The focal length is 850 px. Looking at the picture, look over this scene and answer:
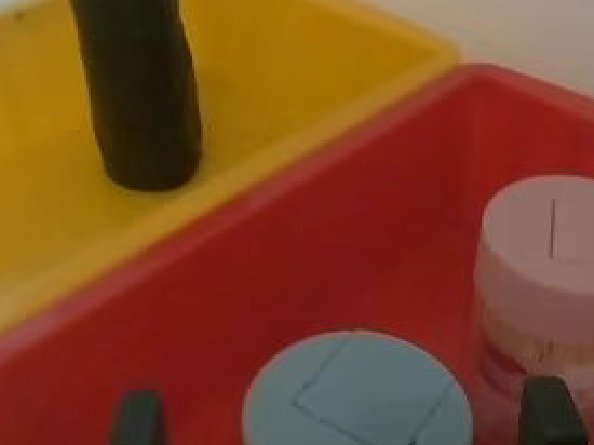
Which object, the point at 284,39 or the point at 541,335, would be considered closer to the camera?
the point at 541,335

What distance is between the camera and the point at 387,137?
0.294 metres

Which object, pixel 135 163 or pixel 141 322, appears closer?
pixel 141 322

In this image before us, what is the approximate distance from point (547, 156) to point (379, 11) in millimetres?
108

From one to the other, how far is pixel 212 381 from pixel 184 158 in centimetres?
13.8

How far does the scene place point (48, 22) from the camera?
40.3 cm

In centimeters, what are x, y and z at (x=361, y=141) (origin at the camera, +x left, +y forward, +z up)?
(-2.2, 28.9, 2.8)

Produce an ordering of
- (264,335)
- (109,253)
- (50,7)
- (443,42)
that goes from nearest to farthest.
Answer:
1. (109,253)
2. (264,335)
3. (443,42)
4. (50,7)

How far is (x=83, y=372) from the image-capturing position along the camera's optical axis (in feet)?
0.776

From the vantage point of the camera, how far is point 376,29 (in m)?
0.361

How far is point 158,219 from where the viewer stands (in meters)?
0.260

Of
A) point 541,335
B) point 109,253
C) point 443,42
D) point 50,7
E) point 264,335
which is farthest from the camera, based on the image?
point 50,7

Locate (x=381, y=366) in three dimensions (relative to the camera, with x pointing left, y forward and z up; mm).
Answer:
(-18, 183, -31)

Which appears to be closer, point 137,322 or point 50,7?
point 137,322

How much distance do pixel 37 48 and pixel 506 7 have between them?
0.719ft

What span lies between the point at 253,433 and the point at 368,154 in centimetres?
13.9

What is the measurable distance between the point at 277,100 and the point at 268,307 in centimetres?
16.9

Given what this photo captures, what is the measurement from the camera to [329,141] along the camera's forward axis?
290mm

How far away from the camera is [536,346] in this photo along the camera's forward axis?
21.5 centimetres

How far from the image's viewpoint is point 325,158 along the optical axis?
28.2cm

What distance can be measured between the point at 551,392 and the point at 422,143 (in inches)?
6.19

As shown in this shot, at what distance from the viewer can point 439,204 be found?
1.092 feet

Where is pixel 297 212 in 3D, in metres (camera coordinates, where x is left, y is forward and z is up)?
(0.000, 0.277, 0.003)
